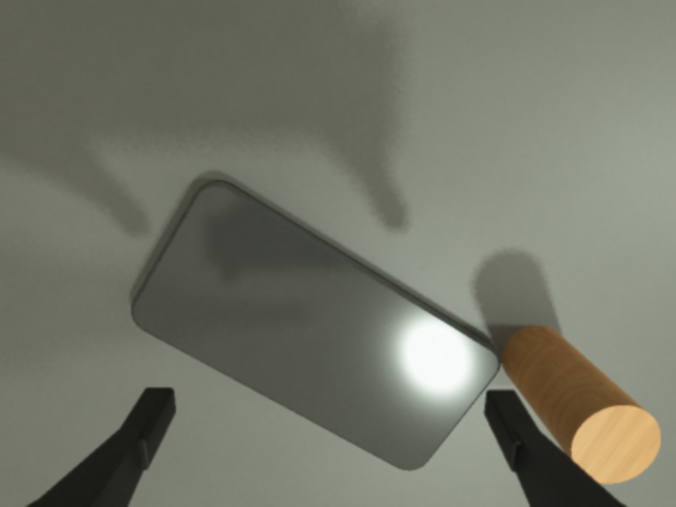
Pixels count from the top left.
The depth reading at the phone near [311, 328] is 21.8 cm.
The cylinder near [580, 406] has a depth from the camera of 17.4 cm.
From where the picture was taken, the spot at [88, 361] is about 22.6 cm away.
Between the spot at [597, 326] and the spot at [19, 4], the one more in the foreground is the spot at [19, 4].
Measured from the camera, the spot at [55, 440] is 23.5 cm away.
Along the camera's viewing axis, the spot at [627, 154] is 21.3 cm out.
